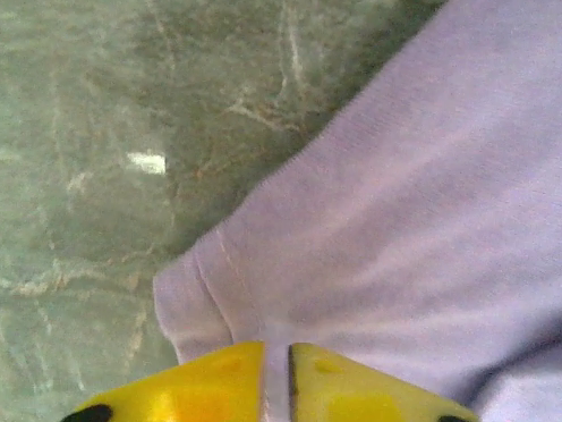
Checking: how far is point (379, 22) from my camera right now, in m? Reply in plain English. The camera is separated from point (379, 22) by 0.06 meters.
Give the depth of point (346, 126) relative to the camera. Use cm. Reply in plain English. The depth of point (346, 126) is 7 centimeters.
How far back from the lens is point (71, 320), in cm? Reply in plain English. The camera is separated from point (71, 320) by 10 centimeters.
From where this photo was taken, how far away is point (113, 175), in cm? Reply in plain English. Seen from the camera, point (113, 175) lies at a depth of 8 centimeters.
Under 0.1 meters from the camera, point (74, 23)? Yes
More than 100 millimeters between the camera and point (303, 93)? No
